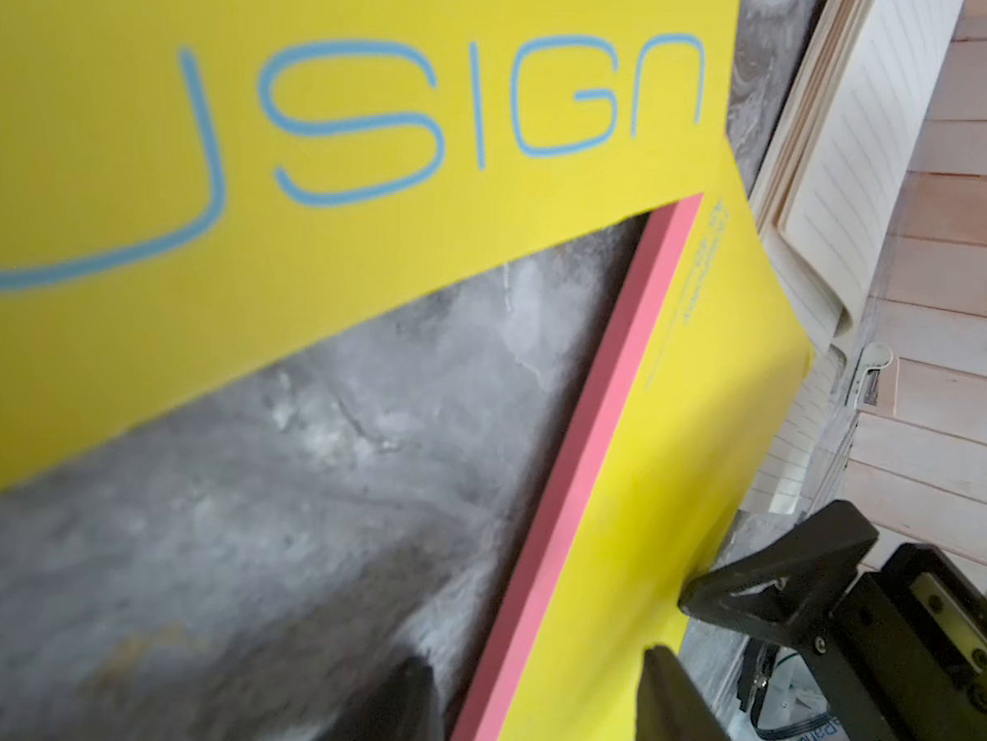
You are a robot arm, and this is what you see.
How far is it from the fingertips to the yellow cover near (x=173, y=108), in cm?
9
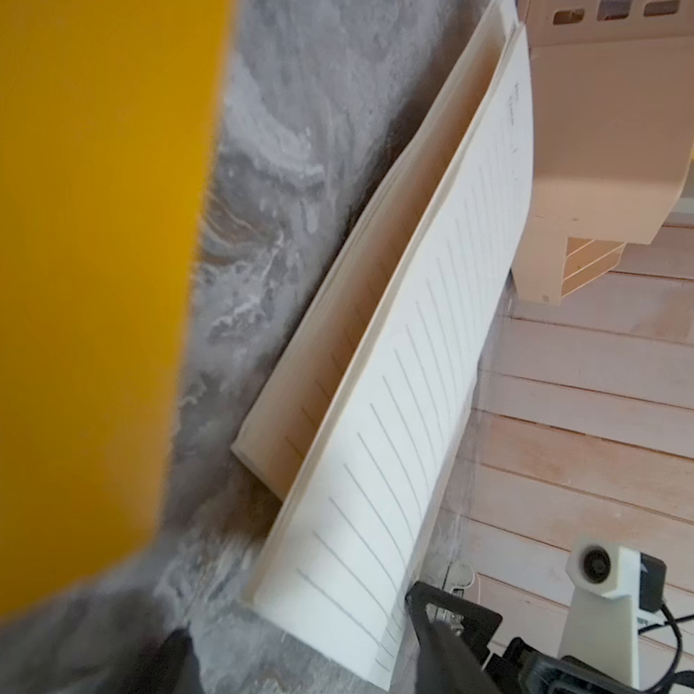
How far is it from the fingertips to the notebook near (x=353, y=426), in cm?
4
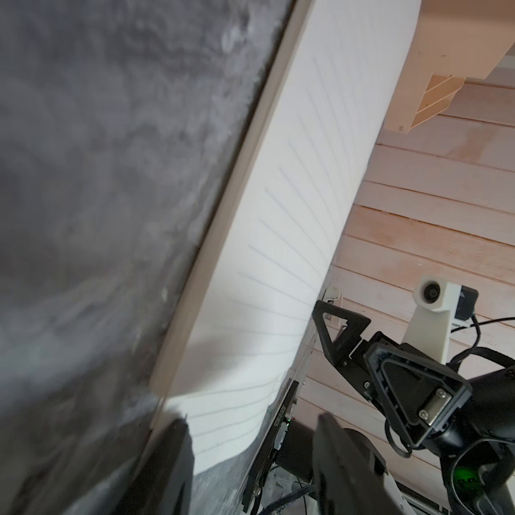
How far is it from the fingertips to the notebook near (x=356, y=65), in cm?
14
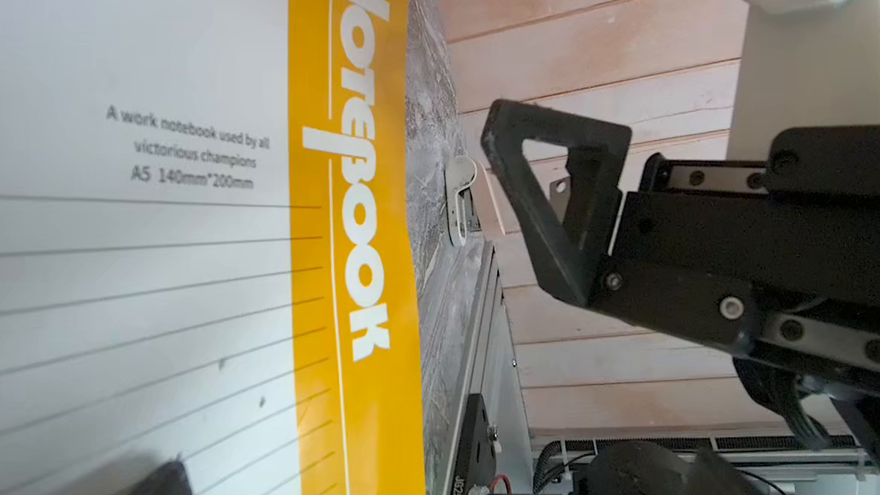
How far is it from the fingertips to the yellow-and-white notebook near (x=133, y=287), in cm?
7
